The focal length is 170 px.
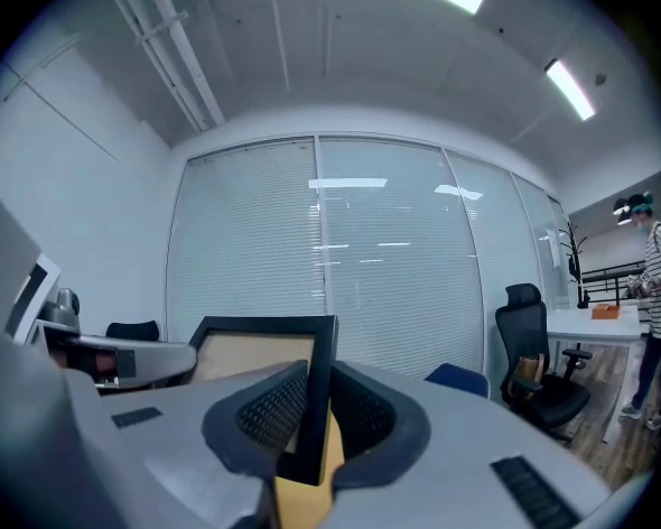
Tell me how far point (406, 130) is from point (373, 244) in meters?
1.14

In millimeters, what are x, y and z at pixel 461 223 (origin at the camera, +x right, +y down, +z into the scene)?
(939, -305, 1045)

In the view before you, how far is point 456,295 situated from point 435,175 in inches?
35.10

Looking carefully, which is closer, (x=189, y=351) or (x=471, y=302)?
(x=189, y=351)

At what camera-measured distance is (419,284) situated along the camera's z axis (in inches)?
36.61

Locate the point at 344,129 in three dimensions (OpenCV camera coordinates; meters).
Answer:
(0.116, -1.045, 1.125)

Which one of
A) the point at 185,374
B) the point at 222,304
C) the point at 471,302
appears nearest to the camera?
the point at 185,374

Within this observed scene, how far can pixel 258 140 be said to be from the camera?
1.04 metres

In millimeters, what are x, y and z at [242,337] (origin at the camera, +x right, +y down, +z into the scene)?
(-77, 64, 129)

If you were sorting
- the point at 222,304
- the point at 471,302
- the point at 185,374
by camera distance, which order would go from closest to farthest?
1. the point at 185,374
2. the point at 222,304
3. the point at 471,302

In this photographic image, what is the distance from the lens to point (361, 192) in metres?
1.02

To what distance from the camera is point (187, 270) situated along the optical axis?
2.754 ft

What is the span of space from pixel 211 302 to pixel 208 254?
28.1cm

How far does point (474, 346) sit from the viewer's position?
87.7cm

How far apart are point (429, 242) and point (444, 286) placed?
0.29 metres

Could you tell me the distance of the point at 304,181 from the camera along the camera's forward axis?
101.2cm

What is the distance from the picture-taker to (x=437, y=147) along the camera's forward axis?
1181mm

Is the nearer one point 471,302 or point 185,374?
point 185,374

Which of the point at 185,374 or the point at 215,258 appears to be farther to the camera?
the point at 215,258

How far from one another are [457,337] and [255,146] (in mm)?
1916

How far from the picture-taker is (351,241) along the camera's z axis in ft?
3.12

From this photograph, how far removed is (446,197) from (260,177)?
130.9cm

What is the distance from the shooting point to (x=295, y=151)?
1062 millimetres
